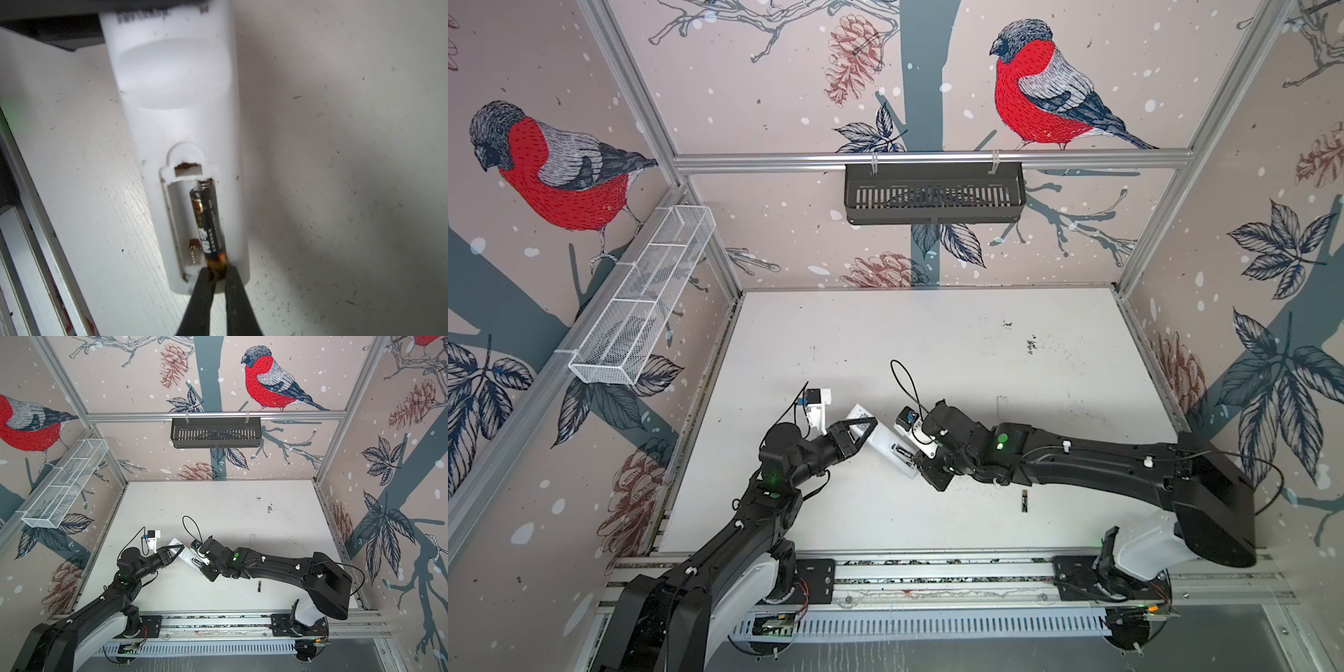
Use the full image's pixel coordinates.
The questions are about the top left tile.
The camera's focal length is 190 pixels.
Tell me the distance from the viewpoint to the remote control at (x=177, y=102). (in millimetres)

About 75 mm.

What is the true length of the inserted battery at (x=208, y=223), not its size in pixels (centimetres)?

It comes to about 4.2 cm.

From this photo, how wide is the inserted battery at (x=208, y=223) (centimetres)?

Somewhere near 1.1 cm.

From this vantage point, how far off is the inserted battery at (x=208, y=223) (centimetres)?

It's about 8.7 cm away.

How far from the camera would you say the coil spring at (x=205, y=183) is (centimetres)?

It's 8.7 cm away.

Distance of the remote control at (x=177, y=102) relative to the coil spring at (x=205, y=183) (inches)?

1.3 in

